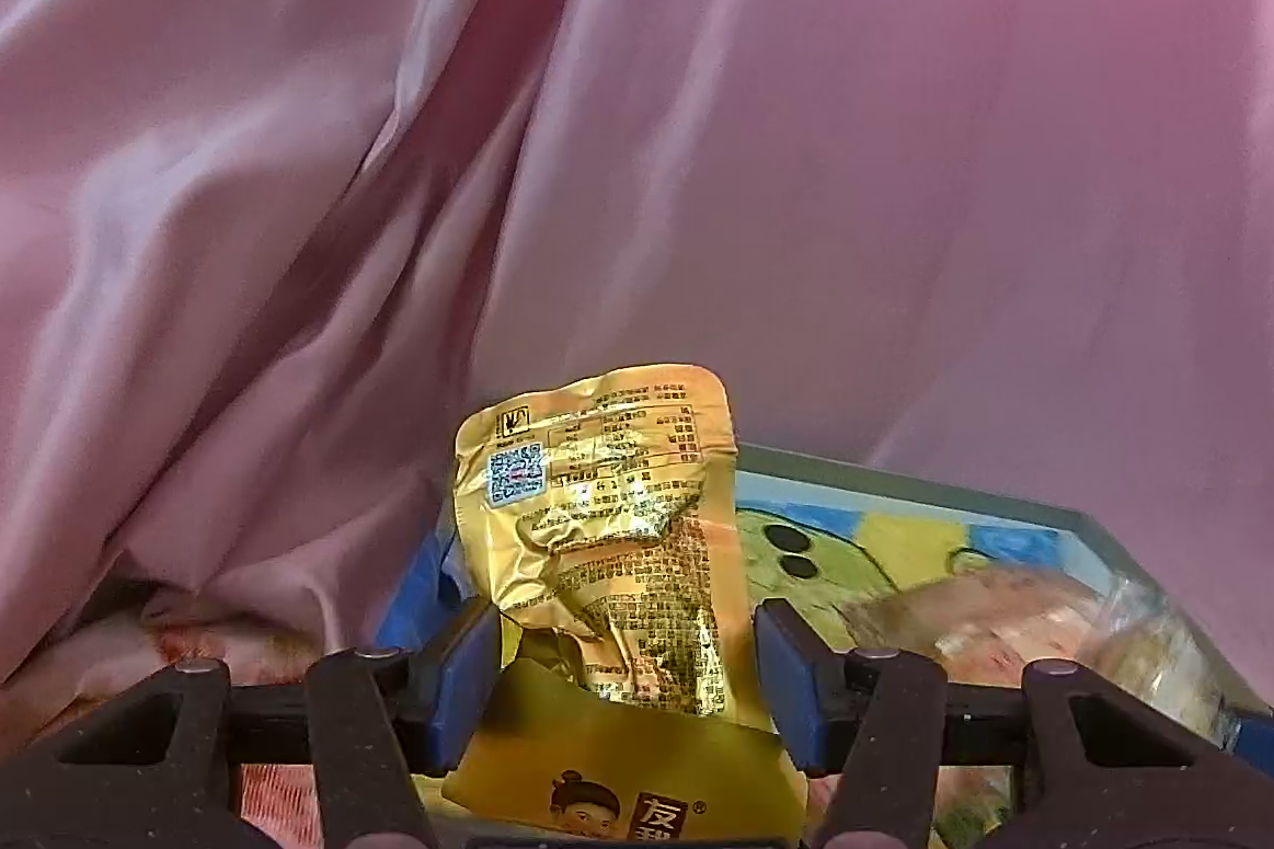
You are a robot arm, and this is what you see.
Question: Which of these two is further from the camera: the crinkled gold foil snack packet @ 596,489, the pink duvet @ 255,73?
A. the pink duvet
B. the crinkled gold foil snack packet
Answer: A.

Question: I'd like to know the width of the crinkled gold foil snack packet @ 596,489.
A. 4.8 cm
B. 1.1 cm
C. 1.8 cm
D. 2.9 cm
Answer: A.

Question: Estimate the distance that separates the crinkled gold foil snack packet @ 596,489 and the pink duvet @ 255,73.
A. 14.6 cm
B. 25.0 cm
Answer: B.

